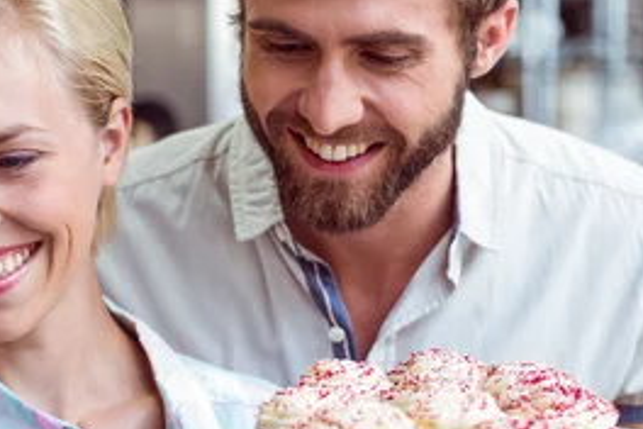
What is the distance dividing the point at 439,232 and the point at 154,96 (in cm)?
494

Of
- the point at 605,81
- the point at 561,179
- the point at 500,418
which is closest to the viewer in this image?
the point at 500,418

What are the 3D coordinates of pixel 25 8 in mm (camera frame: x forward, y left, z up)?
(1616, 245, 171)

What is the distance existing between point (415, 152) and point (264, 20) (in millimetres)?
216

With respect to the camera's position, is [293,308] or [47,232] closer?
[47,232]

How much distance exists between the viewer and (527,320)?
7.70 feet

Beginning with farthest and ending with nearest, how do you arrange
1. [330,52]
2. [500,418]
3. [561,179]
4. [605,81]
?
[605,81] → [561,179] → [330,52] → [500,418]

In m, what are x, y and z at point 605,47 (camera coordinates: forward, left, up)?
(5.82, -0.84, 0.49)

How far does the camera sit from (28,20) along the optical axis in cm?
161

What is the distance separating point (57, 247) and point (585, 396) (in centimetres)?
45

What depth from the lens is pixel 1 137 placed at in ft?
5.15

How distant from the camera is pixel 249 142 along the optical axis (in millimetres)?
2391

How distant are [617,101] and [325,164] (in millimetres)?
4253

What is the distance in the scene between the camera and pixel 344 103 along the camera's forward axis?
202cm

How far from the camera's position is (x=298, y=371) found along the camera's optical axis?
7.59ft

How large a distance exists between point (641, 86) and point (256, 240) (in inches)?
168

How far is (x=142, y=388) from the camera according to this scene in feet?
5.79

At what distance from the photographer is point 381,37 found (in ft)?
6.69

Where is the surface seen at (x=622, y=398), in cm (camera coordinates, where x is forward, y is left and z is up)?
(242, -37, -23)

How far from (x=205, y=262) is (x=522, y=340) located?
1.29 feet

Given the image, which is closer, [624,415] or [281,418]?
[281,418]

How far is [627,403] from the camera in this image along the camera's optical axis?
7.93 feet
